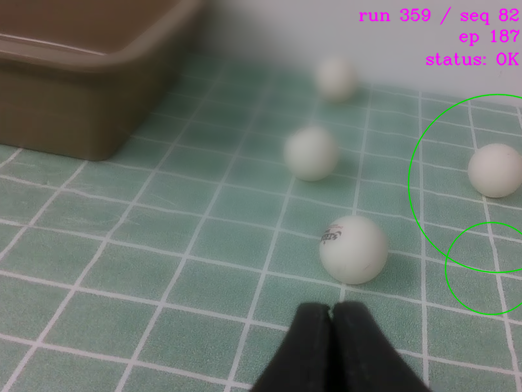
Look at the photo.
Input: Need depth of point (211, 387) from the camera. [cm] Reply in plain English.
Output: I'd say 28.6 cm.
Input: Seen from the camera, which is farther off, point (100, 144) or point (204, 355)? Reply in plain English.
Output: That would be point (100, 144).
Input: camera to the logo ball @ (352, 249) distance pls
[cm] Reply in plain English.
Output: Somewhere near 32.6 cm.
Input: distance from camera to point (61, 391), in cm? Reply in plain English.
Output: Looks like 28.1 cm.
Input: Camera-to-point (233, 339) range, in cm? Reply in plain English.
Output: The camera is 31.0 cm from point (233, 339).
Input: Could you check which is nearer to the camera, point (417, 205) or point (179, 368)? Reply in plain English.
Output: That would be point (179, 368).
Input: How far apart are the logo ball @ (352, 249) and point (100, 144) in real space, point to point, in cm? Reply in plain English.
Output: Estimated: 20.0 cm.
